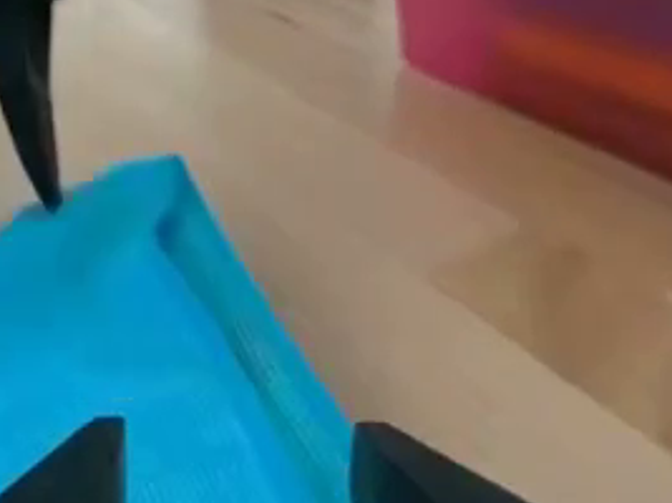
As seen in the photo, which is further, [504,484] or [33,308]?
[33,308]

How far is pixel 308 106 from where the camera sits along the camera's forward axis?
372mm

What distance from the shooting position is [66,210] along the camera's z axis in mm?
263

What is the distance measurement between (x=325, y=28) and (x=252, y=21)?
45 mm

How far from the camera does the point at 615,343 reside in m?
0.24

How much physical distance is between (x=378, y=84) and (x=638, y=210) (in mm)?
137

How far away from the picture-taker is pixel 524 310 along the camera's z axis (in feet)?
0.83

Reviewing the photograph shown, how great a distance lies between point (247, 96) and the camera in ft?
1.26

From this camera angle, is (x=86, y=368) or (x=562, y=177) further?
(x=562, y=177)

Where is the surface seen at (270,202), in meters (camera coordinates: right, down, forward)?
(-0.025, -0.018, 0.306)

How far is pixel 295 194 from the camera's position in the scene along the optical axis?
1.020ft

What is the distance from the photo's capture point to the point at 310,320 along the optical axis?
0.822 feet

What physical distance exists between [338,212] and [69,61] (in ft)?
0.69

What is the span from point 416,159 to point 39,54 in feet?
0.49

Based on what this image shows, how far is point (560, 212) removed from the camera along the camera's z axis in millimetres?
299

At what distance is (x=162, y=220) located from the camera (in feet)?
0.87

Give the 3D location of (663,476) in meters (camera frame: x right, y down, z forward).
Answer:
(0.075, 0.053, 0.204)

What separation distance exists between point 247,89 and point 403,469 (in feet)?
1.06

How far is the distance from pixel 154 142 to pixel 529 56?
15.4 centimetres

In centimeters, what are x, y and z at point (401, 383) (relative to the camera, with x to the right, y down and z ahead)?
(1.7, 3.6, 22.8)

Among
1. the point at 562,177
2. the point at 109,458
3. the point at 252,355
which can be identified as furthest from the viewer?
the point at 562,177

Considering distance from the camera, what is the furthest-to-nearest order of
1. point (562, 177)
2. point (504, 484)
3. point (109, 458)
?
point (562, 177)
point (504, 484)
point (109, 458)

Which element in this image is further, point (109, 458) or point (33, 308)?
point (33, 308)
